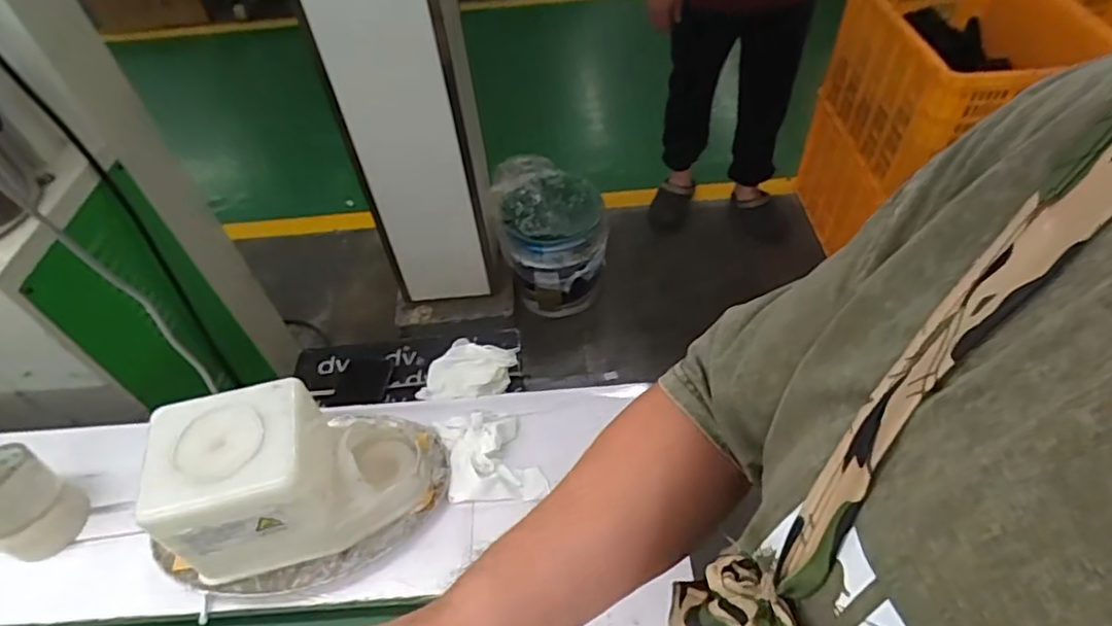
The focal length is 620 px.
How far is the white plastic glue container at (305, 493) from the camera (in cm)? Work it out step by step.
Edge pixels: (135, 509), (436, 439)
Real size ≈ 33.5 cm
Size in pixels = √((436 - 135)² + (509 - 439)²) = 309 px
Distance from the camera = focal length · real size / size in pixels = 620 · 33.5 / 309 = 67.2 cm
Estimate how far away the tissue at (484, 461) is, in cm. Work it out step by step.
Edge pixels: (448, 487), (550, 487)
Real size ≈ 12.3 cm
Size in pixels = 550 - 448 = 102 px
Distance from the camera = focal length · real size / size in pixels = 620 · 12.3 / 102 = 74.8 cm
